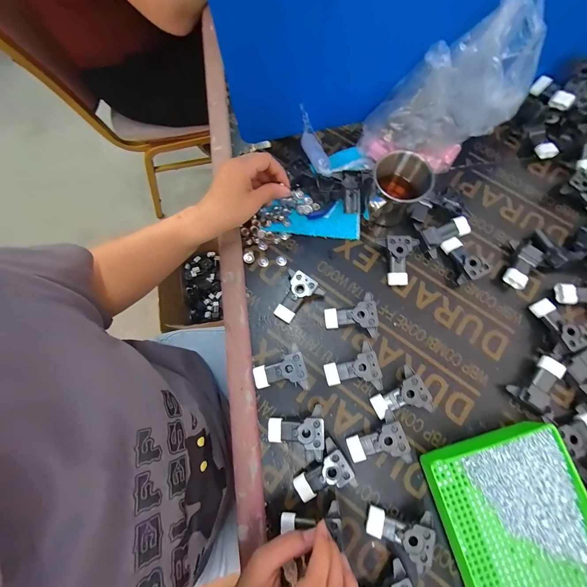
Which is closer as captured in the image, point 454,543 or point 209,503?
point 209,503

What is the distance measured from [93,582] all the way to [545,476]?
40.9cm

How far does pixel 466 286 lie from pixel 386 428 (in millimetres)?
224

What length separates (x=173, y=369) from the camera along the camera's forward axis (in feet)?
1.293

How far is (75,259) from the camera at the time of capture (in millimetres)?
285

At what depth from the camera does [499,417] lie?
1.079 ft

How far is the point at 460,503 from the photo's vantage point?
29.6 centimetres

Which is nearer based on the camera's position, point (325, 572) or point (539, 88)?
point (325, 572)

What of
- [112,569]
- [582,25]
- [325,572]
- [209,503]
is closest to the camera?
[112,569]

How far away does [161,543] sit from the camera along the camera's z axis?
199 mm

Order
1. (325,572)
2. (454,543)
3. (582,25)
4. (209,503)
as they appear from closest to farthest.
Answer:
(325,572), (209,503), (454,543), (582,25)

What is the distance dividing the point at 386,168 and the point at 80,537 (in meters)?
0.453

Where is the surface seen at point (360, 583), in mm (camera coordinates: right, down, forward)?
(73, 313, 286)

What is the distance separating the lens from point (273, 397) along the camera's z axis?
337 mm

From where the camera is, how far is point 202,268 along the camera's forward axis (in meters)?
0.978

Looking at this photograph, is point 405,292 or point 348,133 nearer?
point 405,292

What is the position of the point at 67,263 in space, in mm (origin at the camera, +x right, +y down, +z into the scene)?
(-231, -31, 272)

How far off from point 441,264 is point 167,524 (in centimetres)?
41.7

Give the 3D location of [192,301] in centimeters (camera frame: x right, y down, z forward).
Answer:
(-37.0, 2.8, 97.6)

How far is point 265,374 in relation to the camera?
0.331 meters

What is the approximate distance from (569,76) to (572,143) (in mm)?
98

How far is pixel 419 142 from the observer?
1.208ft

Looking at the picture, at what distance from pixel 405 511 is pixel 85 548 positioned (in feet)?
1.015
